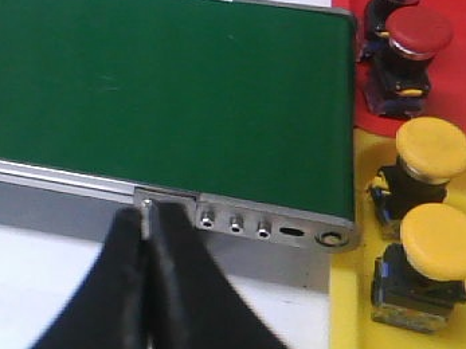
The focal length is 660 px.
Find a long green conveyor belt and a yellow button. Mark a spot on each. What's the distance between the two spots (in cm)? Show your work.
Long green conveyor belt: pixel (159, 91), depth ≈ 37.9 cm
Yellow button: pixel (442, 240), depth ≈ 30.3 cm
Offset across the image ≈ 14.3 cm
Depth offset = 37.9 - 30.3 = 7.6 cm
Total distance = √(offset across the image² + depth offset²) = √(14.3² + 7.6²) = 16.2 cm
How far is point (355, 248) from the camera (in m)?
0.329
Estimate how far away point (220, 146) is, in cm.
35.2
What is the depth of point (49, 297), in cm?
36.9
